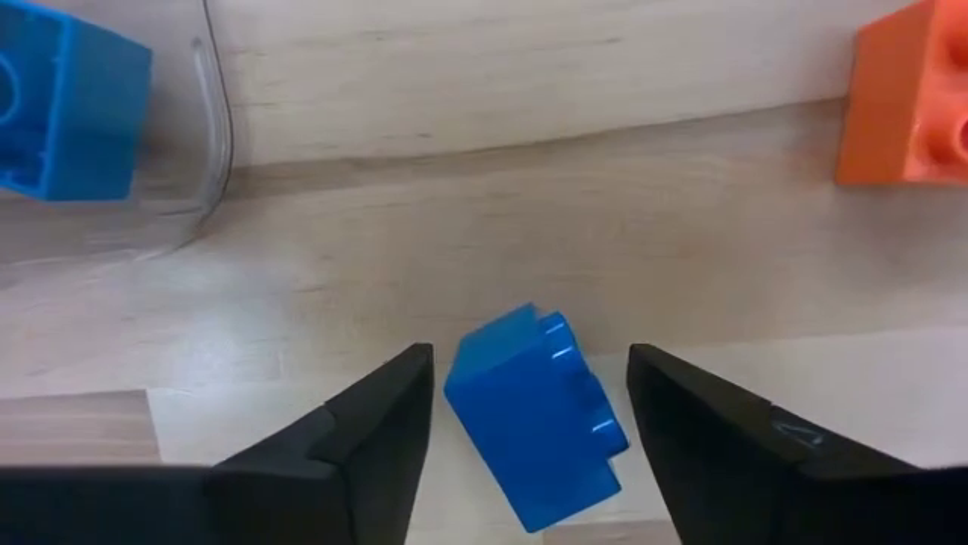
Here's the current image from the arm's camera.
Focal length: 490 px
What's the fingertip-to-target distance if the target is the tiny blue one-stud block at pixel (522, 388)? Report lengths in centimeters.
Approx. 2.3 cm
